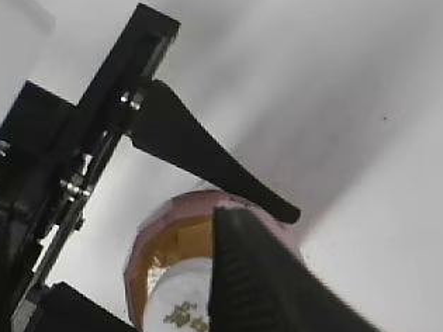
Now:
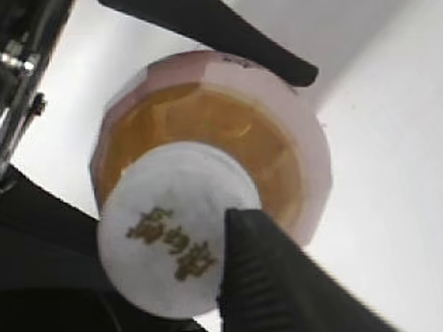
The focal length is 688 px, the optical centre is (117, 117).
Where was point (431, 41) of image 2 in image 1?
[397, 192]
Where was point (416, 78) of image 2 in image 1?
[385, 222]
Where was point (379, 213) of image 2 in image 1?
out of view
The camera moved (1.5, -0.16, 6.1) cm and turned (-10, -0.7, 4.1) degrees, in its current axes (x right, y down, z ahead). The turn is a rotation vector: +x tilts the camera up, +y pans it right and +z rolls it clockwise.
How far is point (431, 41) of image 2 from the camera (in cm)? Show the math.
Same point in image 1: (397, 192)
Lens distortion: small
Corrected for the turn = (397, 192) rotated by (10, 0.7, -4.1) degrees = (407, 51)
Disparity in x = 407 − 431 = -24 px
Pixels from centre = 407 − 117 = 290 px
Depth = (focal length × move right − pixels from centre × move ahead) / disparity = (688 × 1.5 − 290 × 6.1) / (-24) = (1032 − 1769) / (-24) = -737 / (-24) = 30.7 cm
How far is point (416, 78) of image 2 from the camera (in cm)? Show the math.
Same point in image 1: (385, 222)
Lens distortion: small
Corrected for the turn = (385, 222) rotated by (10, 0.7, -4.1) degrees = (395, 82)
Disparity in x = 395 − 416 = -21 px
Pixels from centre = 395 − 117 = 278 px
Depth = (focal length × move right − pixels from centre × move ahead) / disparity = (688 × 1.5 − 278 × 6.1) / (-21) = (1032 − 1695.8) / (-21) = -663.8 / (-21) = 31.6 cm
